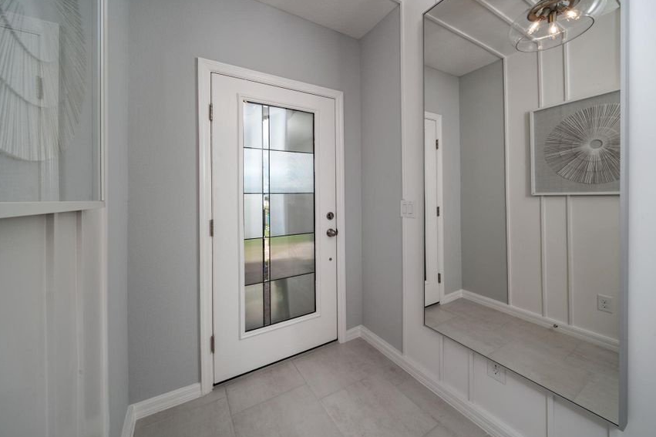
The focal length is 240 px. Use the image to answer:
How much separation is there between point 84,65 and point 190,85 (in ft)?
3.18

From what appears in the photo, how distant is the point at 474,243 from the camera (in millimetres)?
1391

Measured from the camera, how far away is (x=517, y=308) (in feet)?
3.88

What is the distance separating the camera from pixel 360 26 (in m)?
2.04

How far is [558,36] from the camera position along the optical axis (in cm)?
102

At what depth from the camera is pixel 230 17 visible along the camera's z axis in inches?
65.3

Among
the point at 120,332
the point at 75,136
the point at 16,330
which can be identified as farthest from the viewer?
the point at 120,332

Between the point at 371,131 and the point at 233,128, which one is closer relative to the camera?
the point at 233,128

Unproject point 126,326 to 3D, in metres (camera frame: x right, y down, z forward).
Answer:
(-1.13, 0.61, 1.33)

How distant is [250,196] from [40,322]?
1278 millimetres

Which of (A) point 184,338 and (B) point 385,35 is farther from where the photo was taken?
(B) point 385,35

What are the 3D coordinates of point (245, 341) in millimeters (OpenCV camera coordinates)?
(-591, 888, 1686)

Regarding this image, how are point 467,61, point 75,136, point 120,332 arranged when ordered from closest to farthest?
point 75,136, point 120,332, point 467,61

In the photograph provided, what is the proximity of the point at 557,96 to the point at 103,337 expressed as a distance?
209 cm

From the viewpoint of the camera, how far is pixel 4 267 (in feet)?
1.38

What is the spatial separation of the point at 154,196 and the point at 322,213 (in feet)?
3.81

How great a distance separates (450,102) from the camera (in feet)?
4.91

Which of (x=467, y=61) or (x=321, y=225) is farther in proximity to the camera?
(x=321, y=225)

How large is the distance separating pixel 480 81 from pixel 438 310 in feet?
4.57

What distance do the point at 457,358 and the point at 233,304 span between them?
4.90 ft

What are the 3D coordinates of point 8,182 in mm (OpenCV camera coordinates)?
(-484, -54, 362)

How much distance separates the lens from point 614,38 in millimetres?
904

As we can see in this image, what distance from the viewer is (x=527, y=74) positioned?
111cm
